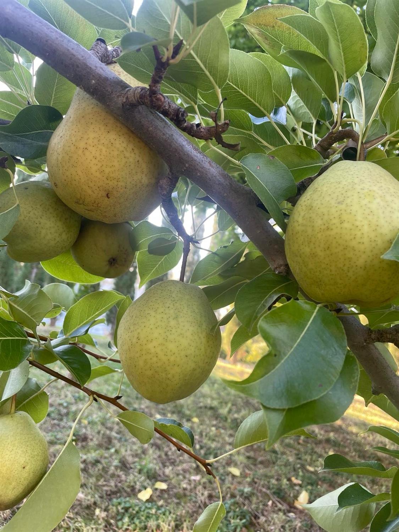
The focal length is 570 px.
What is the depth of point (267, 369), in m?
0.299
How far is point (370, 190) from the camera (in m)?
0.342
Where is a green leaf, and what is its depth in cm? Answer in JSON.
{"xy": [301, 354], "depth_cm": 30.4}
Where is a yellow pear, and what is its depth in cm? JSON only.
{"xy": [103, 162], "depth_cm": 39.4}
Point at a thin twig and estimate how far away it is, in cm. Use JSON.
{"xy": [121, 408], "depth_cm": 52.1}
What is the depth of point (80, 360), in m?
0.449
